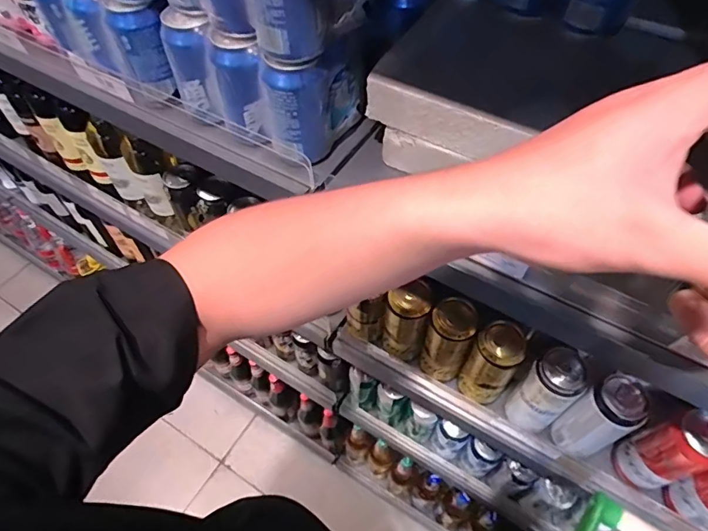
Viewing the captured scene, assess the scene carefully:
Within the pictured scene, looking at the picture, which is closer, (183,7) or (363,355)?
(183,7)

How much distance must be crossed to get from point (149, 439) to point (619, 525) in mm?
1442

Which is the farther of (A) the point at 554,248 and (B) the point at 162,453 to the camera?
(B) the point at 162,453

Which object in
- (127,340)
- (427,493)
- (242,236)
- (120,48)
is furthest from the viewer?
(427,493)

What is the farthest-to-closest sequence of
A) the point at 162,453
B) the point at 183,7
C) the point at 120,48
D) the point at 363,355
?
the point at 162,453
the point at 363,355
the point at 120,48
the point at 183,7

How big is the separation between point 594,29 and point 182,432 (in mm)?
1583

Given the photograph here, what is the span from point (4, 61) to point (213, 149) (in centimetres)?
41.6

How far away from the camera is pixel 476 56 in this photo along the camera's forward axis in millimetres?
493

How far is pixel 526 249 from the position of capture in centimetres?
20.1

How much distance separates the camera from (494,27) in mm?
486

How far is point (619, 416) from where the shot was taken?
54.7 centimetres

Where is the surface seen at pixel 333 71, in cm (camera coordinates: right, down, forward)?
(-2.0, -18.9, 45.6)

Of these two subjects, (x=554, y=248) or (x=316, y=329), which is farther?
(x=316, y=329)

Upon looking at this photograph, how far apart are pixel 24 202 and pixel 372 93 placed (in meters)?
1.473

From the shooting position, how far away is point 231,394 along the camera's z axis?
1.584 meters

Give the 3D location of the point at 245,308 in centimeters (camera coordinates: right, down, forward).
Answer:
(-7.0, 2.8, 30.3)

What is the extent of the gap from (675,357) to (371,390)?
709mm

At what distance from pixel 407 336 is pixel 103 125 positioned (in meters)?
0.610

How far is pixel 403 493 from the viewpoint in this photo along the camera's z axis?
4.279ft

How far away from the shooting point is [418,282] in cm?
64.7

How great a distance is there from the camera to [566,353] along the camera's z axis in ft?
1.965

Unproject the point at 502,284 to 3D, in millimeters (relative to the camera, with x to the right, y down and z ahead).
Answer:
(138, 18, 432)

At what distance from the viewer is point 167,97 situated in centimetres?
55.3
